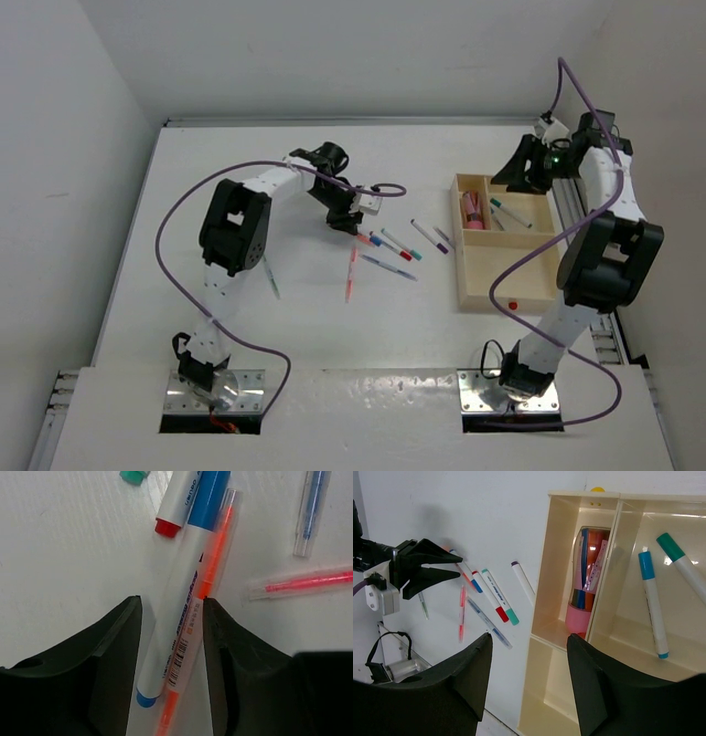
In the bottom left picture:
<question>Could you estimate how far the blue-capped marker seen at x=183, y=592 is from the camera (cm)? A rough figure will do.</question>
<answer>16</answer>
